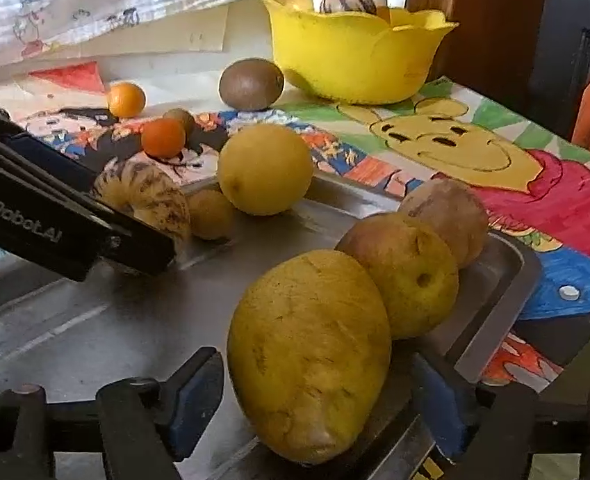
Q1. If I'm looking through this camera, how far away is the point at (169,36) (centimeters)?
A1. 54.9 cm

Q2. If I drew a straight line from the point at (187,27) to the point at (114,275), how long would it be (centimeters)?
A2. 40.5 cm

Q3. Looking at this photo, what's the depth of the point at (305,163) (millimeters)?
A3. 297 mm

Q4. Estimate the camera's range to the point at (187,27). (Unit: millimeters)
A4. 554 mm

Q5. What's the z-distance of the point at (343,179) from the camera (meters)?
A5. 0.332 m

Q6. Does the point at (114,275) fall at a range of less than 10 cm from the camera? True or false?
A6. False

